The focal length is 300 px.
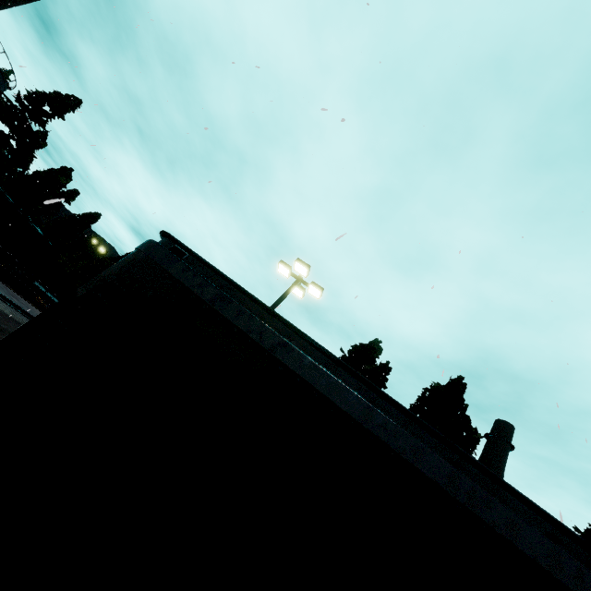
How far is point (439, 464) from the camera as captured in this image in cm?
134

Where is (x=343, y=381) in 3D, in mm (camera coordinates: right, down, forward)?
(249, 452, 1546)

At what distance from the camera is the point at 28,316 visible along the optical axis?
23.2m

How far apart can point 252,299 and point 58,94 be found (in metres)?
43.7

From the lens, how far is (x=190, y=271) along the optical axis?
69.6 inches

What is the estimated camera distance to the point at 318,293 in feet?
43.2

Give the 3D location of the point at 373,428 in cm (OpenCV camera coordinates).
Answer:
(37, 63, 140)

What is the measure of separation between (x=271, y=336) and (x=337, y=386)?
1.40ft

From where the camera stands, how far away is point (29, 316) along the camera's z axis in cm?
2325

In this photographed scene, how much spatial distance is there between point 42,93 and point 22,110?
9.64 feet

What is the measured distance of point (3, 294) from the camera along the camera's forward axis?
21.3m

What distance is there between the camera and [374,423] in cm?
141

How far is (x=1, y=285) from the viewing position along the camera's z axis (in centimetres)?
2388

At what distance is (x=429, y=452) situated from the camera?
4.46ft

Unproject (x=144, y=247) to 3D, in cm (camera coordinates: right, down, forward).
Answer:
(-94, -30, 184)
